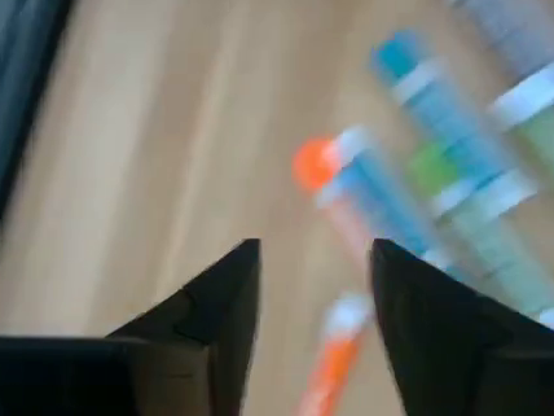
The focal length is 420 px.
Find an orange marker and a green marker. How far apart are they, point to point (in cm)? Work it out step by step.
Orange marker: pixel (350, 314), depth ≈ 23.3 cm
Green marker: pixel (519, 277), depth ≈ 21.3 cm
Offset across the image ≈ 8.7 cm
Depth offset = 23.3 - 21.3 = 2.0 cm
Total distance = √(offset across the image² + depth offset²) = √(8.7² + 2.0²) = 8.9 cm
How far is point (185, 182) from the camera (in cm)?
28.5
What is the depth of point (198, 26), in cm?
31.1
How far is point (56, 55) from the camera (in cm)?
34.9
